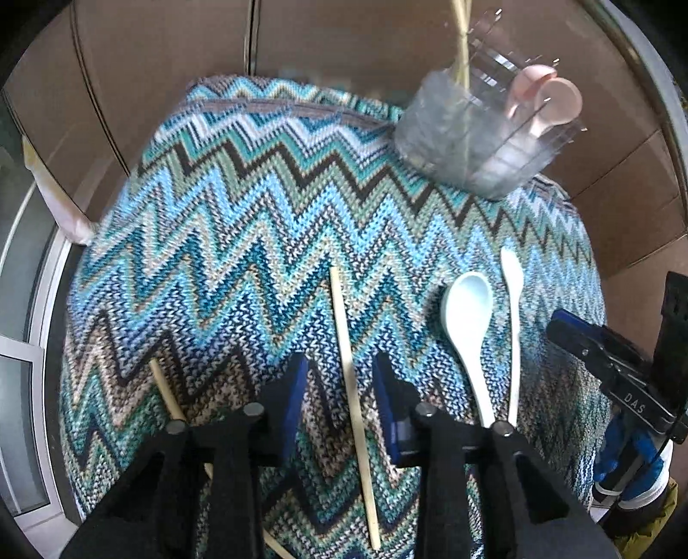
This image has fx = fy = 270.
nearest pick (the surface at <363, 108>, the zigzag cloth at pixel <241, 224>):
zigzag cloth at pixel <241, 224>
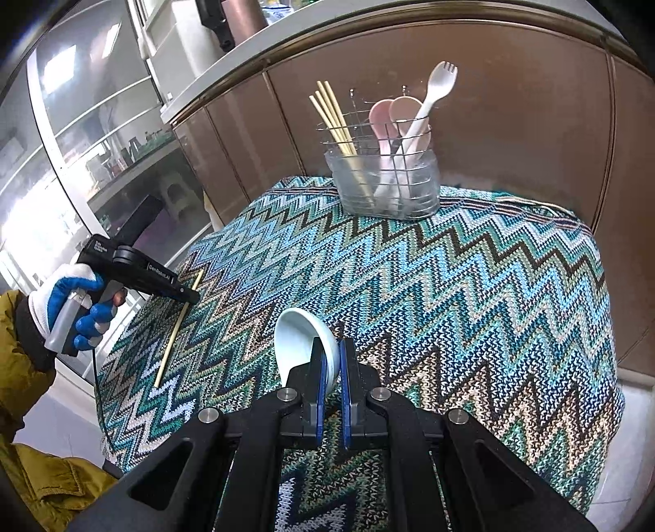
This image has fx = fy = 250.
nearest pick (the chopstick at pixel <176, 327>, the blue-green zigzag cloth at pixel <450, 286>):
blue-green zigzag cloth
